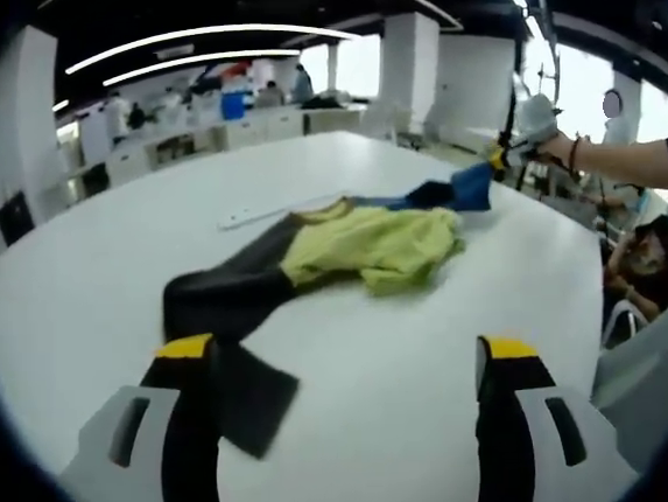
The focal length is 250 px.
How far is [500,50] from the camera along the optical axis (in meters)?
2.469

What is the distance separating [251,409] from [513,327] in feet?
0.962

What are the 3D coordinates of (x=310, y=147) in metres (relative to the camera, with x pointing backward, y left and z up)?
(-0.853, 0.088, 0.377)

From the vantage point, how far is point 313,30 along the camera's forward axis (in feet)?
12.409

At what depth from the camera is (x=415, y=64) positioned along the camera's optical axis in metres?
3.070

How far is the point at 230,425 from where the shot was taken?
154mm

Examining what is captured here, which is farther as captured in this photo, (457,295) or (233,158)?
(233,158)

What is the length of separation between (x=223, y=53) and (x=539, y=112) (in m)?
6.838

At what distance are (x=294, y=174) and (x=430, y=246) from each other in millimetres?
439

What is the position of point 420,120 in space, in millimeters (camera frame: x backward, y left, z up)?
(-3707, -1495, 2253)

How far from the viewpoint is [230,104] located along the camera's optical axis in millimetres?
1864

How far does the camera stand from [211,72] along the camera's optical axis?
4.389 m

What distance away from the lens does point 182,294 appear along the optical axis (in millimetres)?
230

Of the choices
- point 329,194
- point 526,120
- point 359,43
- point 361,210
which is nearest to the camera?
point 526,120

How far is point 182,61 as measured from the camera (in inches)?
147.41

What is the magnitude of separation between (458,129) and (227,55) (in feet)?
18.686

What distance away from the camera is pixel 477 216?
1.464 feet

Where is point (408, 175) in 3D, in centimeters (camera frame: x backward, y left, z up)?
(-62.1, -19.9, 20.0)

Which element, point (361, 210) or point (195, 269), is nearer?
point (195, 269)

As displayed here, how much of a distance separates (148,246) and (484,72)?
5061 millimetres

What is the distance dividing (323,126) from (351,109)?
0.754 meters

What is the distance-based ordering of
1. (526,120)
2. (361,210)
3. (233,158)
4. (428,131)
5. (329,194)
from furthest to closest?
(428,131)
(233,158)
(329,194)
(361,210)
(526,120)

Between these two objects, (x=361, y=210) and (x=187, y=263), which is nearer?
(x=187, y=263)
